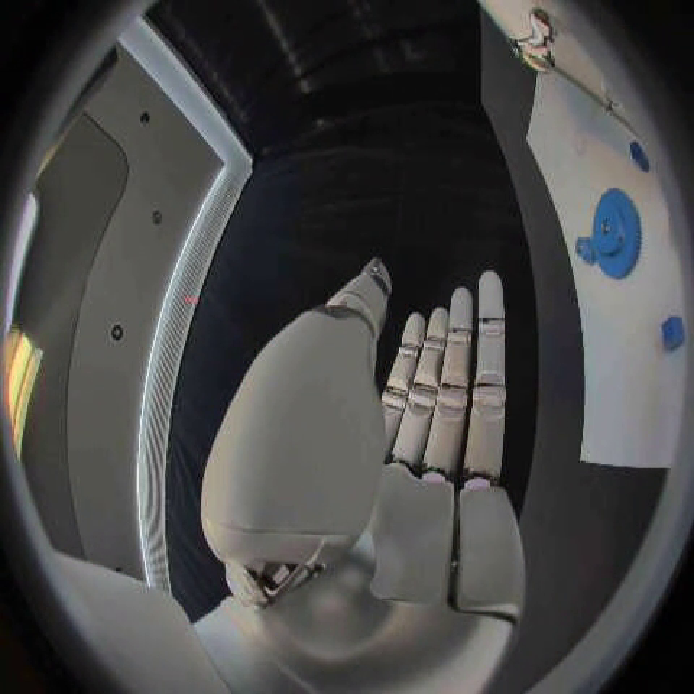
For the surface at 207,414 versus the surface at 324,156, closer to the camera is the surface at 207,414.
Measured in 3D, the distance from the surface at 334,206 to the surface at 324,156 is 44 cm.
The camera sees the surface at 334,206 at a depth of 80 cm.
